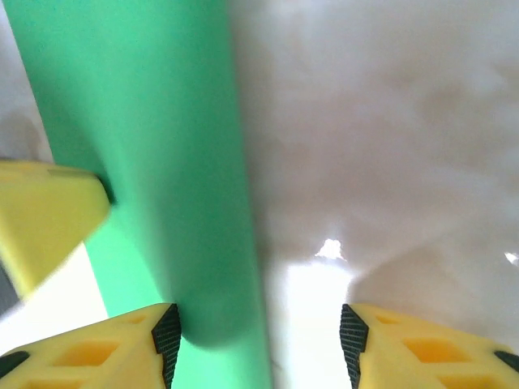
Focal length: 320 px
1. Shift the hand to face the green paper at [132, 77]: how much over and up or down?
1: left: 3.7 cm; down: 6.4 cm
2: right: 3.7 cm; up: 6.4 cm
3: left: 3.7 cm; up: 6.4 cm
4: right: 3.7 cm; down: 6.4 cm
3
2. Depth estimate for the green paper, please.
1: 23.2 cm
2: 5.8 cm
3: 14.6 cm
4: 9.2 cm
4
